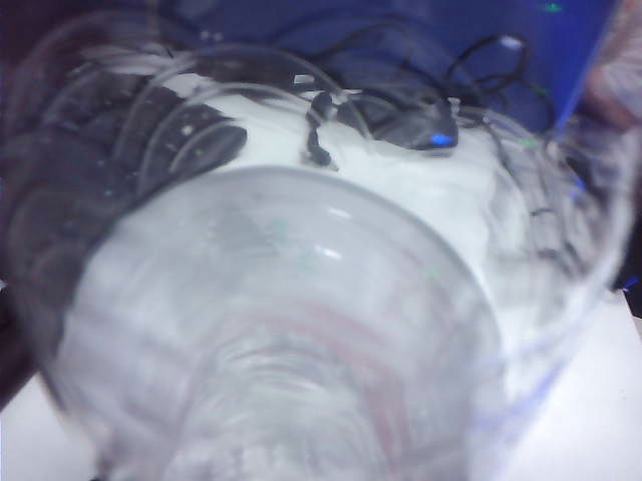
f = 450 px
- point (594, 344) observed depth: 309 millimeters
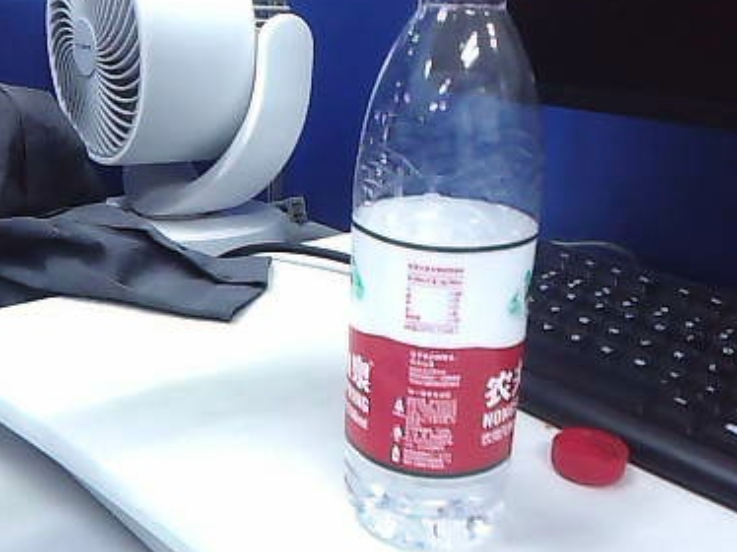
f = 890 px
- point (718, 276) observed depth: 649 millimeters
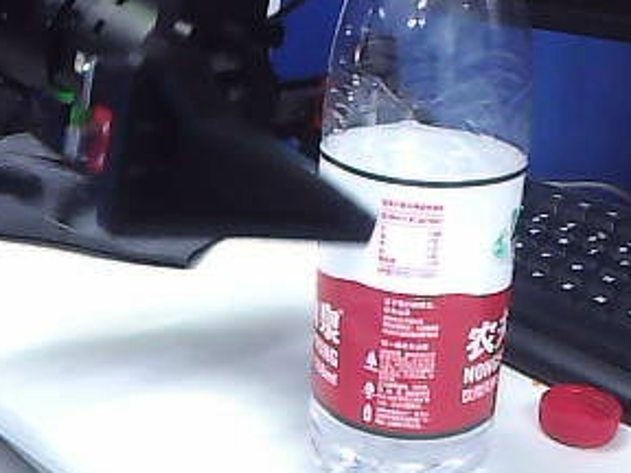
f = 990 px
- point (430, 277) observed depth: 308 millimeters
